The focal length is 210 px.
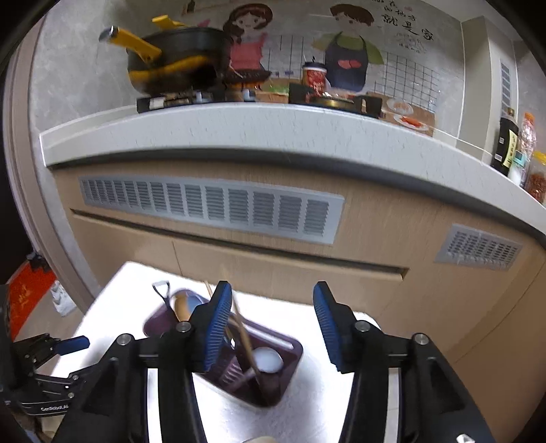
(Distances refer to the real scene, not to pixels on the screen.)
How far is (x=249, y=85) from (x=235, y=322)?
794 mm

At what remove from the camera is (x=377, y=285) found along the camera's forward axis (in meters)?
0.333

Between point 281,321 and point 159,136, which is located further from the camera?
point 281,321

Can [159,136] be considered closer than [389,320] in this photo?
Yes

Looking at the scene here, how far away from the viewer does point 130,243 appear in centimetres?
41.3

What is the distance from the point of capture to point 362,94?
1.957 feet

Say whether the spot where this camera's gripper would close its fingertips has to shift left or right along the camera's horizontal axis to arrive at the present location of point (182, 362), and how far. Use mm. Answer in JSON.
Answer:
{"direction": "left", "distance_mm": 32}

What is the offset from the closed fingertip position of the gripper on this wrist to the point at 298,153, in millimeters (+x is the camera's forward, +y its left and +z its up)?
(94, -29, 124)

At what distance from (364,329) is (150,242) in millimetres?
435

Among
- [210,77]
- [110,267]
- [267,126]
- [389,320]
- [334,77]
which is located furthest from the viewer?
[334,77]

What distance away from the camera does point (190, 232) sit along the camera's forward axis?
351 millimetres

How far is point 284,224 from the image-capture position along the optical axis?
1.002 ft

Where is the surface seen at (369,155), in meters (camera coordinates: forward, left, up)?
(0.205, -0.109, 0.084)

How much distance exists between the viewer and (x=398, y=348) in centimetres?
6.7

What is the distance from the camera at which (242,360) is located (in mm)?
202

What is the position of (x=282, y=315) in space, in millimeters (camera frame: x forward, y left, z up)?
(365, -20, -155)

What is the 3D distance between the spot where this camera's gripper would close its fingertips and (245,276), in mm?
263

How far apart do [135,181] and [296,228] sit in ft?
0.966

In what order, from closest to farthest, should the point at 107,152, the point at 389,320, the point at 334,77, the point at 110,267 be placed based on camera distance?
the point at 107,152, the point at 389,320, the point at 110,267, the point at 334,77

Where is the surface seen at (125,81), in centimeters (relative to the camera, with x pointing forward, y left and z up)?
(52.2, 58.5, 60.1)

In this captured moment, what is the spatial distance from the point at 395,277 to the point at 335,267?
11.6 centimetres

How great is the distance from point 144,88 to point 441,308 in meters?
0.913

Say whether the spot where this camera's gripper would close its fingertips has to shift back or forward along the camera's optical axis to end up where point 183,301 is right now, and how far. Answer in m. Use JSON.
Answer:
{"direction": "forward", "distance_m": 0.109}

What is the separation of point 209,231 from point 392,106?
772 millimetres

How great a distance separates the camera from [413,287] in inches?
12.64

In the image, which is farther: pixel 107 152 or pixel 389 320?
pixel 389 320

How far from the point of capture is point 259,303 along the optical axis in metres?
0.390
